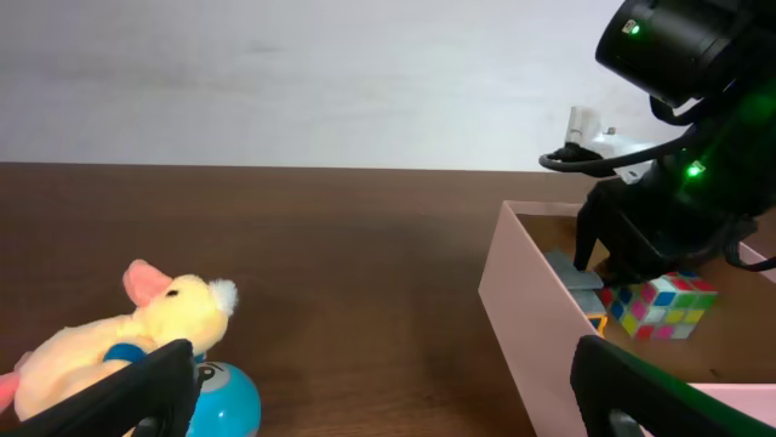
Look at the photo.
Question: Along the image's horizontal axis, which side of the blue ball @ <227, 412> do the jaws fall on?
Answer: right

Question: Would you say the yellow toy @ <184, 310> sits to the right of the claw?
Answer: no

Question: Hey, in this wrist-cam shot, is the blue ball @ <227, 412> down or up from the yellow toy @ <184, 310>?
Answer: down

